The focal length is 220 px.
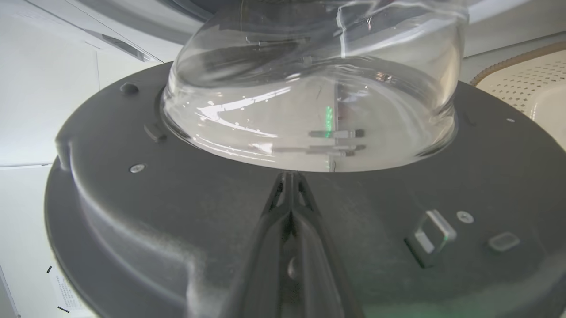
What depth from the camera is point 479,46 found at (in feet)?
1.180

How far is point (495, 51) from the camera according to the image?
366 millimetres

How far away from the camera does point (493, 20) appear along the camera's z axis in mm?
271

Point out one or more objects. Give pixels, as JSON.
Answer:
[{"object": "glass bowl", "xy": [310, 96]}, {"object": "door latch", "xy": [431, 236]}]
